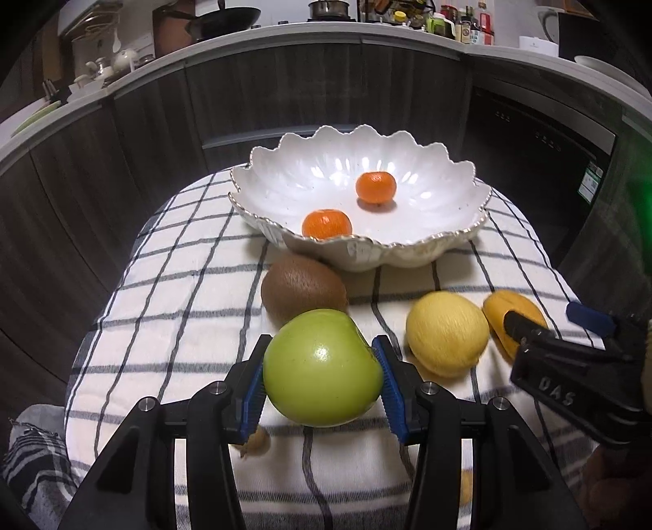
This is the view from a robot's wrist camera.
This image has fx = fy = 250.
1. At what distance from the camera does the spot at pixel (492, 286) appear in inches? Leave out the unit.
8.4
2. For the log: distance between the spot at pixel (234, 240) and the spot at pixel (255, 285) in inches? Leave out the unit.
3.0
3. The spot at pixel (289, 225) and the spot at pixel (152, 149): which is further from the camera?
spot at pixel (152, 149)
